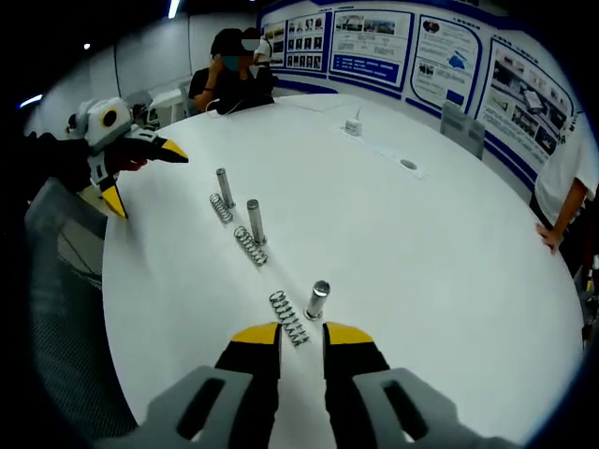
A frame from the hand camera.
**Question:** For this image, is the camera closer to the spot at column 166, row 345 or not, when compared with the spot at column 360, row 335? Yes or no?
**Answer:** no

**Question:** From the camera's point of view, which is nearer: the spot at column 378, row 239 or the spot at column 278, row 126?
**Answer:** the spot at column 378, row 239

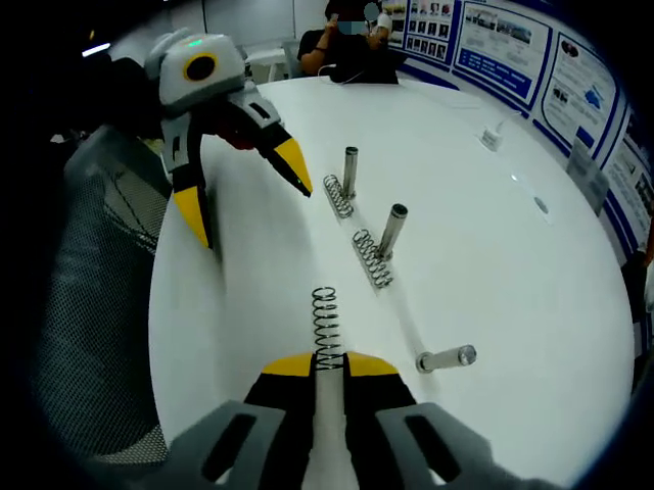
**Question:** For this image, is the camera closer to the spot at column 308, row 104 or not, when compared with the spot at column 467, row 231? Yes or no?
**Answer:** no

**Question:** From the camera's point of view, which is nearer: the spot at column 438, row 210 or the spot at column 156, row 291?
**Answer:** the spot at column 156, row 291

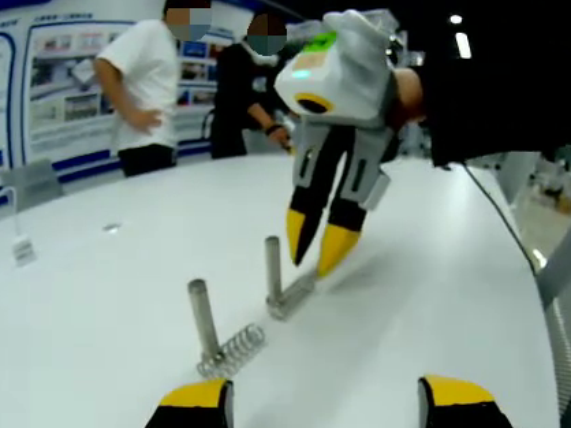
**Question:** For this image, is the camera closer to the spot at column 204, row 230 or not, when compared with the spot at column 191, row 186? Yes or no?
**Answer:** yes

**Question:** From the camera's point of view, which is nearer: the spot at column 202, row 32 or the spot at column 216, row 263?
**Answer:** the spot at column 216, row 263

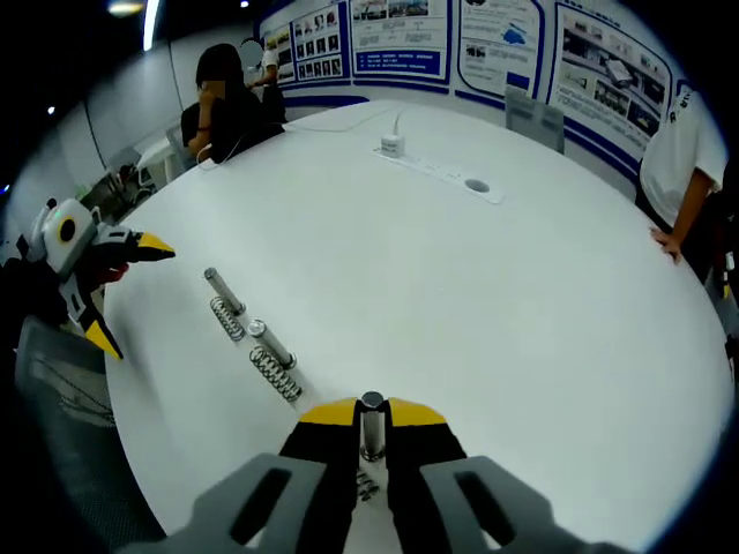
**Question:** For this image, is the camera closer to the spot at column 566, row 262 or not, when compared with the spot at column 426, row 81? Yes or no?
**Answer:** yes

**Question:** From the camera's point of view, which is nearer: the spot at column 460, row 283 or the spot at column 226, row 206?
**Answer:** the spot at column 460, row 283

